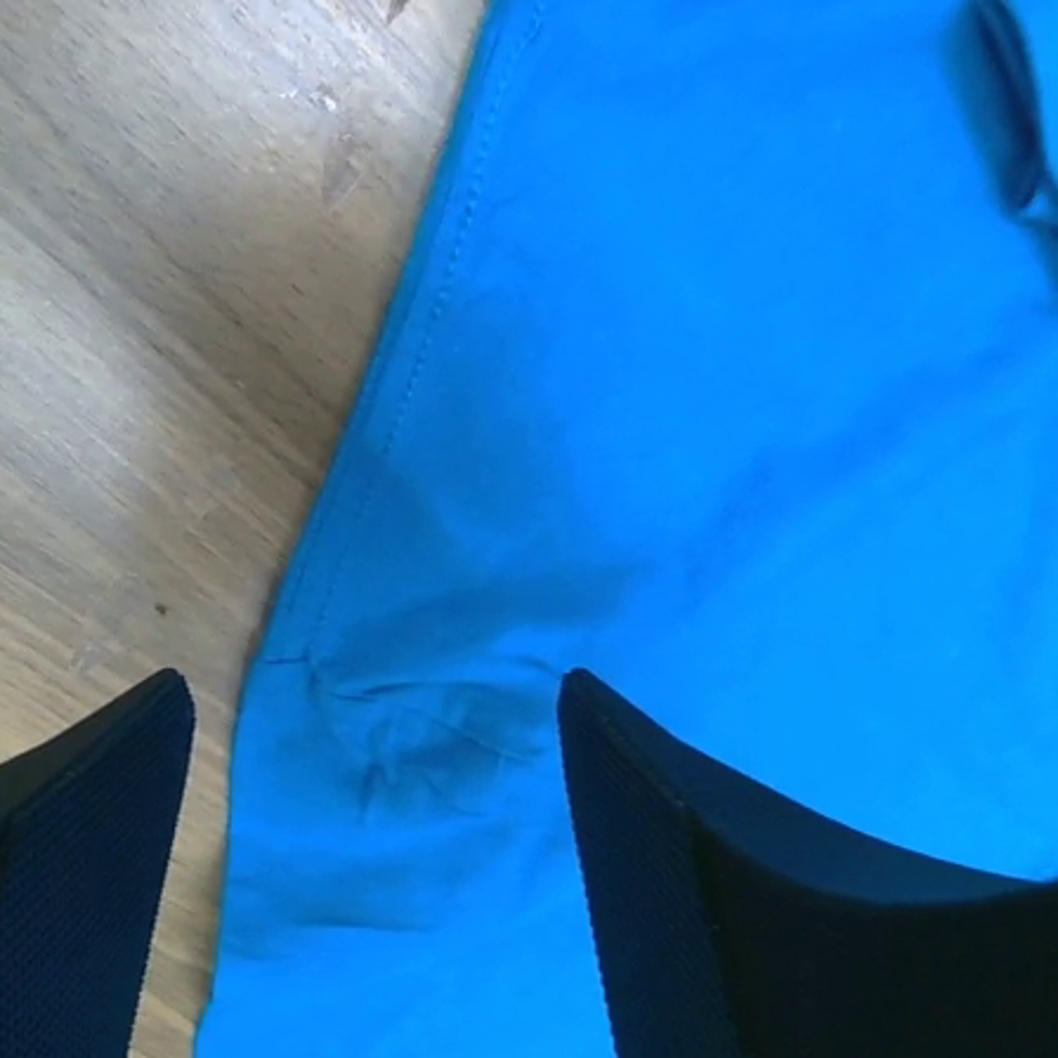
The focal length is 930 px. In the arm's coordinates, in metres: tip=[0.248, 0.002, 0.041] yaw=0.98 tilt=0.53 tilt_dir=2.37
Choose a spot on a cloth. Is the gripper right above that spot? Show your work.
Cloth: at (761, 430)
Spot straight below the gripper: (360, 602)
Offset right in the image ~ 0.077 m
Offset up in the image ~ 0.031 m
Image right, in the arm's axes = (cos(yaw), sin(yaw)) = (cos(0.98), sin(0.98)) = (0.557, 0.830)
Image up, in the arm's axes = (-sin(yaw), cos(yaw)) = (-0.830, 0.557)
Move = offset right * image right + offset up * image up = 0.077 * (0.557, 0.830) + 0.031 * (-0.830, 0.557) = (0.017, 0.081) m
New position = tip + move = (0.248, 0.002) + (0.017, 0.081) = (0.265, 0.083) m
Length of the move = sqrt(0.017**2 + 0.081**2) = 0.083 m
Lined up (within 0.02 m)? 0.083 >= 0.02, so no
